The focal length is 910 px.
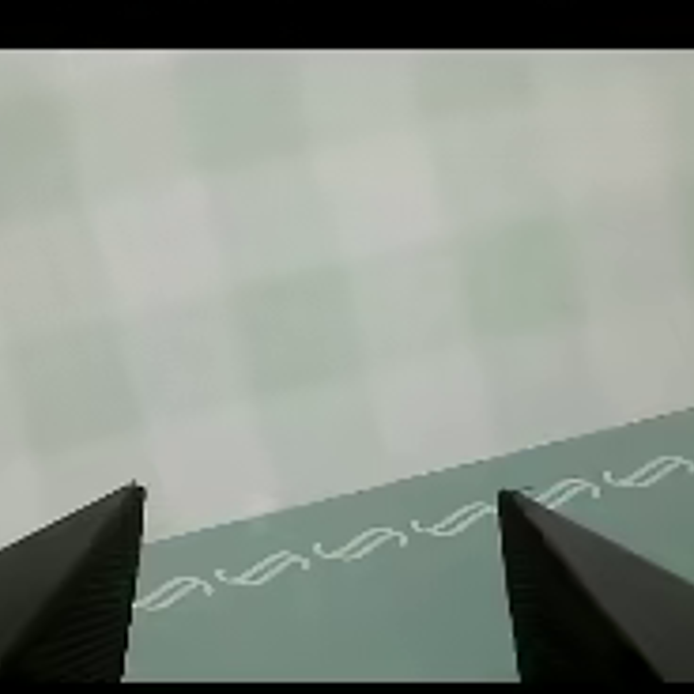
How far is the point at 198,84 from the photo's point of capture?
304mm

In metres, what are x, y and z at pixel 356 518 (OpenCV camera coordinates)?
(0.003, 0.059, 0.310)

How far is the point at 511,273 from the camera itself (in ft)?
1.021

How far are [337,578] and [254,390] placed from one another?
0.234ft

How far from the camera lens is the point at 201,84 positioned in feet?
0.998

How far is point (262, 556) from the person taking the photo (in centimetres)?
30.9

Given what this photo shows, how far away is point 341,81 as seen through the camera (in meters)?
0.307

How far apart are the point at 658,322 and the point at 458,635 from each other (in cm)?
12.9

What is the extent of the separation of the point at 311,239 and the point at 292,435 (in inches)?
2.63

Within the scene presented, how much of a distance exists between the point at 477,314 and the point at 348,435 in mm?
60

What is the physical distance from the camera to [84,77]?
0.302 m

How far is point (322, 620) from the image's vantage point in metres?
0.310

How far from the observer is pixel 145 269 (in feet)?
0.999

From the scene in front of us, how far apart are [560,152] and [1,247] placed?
190 millimetres

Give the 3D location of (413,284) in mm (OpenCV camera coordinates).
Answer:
(22, -21, 309)

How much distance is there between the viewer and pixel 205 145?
0.305 metres

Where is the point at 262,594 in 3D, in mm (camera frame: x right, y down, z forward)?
(-29, 85, 309)

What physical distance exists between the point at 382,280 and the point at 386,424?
0.049 meters
